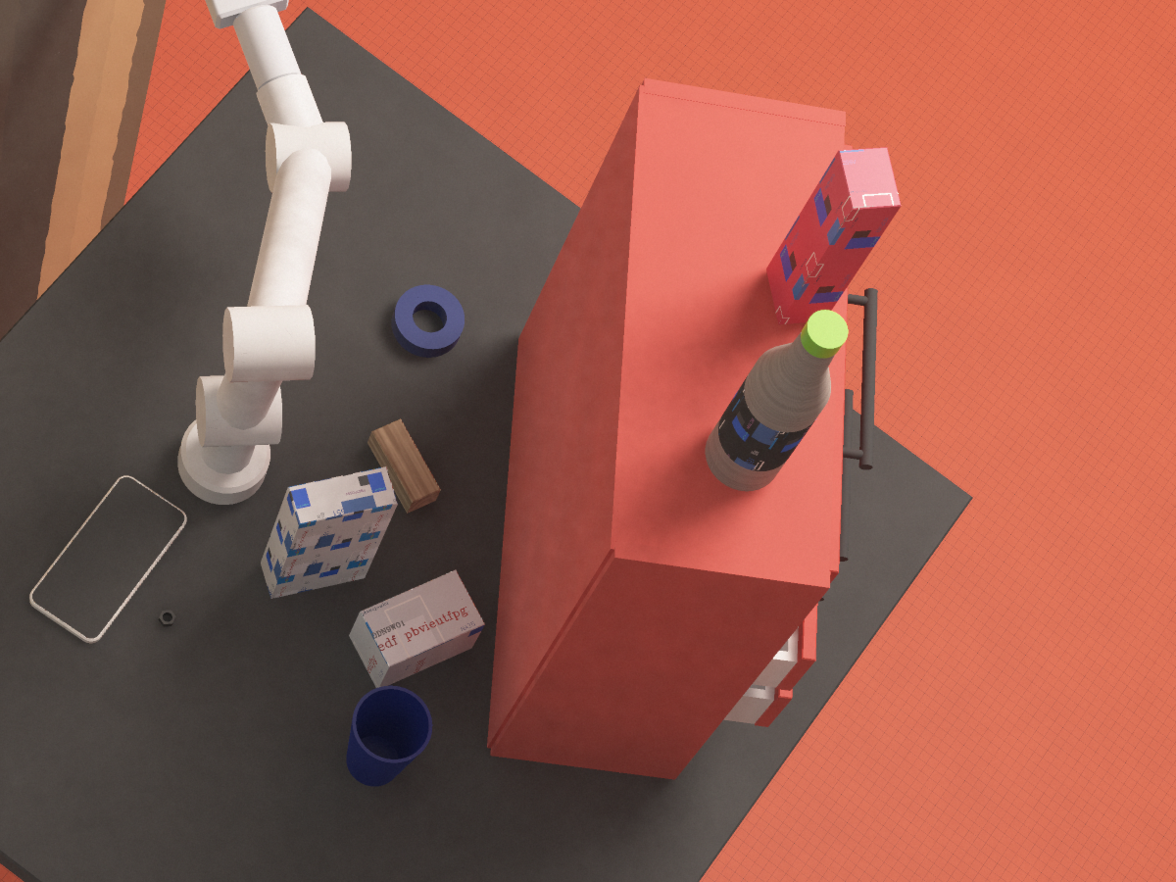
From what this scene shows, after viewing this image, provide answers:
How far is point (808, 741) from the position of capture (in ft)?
13.283

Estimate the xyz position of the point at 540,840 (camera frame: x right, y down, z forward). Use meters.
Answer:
(-0.042, 0.349, 2.932)

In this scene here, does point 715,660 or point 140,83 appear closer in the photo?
point 715,660

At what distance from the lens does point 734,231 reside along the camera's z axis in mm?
2649

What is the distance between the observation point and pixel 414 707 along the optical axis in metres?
2.862

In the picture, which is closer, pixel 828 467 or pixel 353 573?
pixel 828 467

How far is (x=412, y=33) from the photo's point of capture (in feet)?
14.154

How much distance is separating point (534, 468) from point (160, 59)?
147.9 cm

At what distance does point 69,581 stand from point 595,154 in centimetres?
153.8

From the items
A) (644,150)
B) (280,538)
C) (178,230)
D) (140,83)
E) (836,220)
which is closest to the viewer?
(836,220)

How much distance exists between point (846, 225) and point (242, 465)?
718mm

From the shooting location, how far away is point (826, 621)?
10.087 ft

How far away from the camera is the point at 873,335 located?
269.6cm

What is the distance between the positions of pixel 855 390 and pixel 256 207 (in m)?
1.318

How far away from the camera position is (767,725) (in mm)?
2897

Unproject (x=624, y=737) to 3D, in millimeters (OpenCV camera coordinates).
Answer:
(32, 255, 2886)

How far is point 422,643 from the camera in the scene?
2.911 metres
